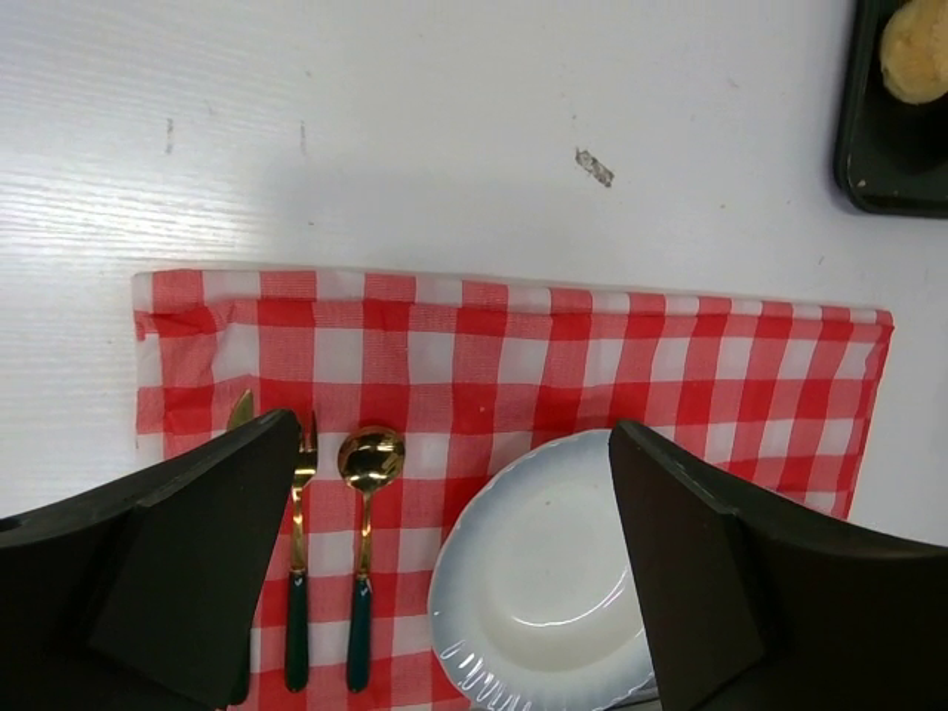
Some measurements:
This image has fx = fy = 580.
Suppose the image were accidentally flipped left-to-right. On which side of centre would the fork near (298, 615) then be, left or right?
right

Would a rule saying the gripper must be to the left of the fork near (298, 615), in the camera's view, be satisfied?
no

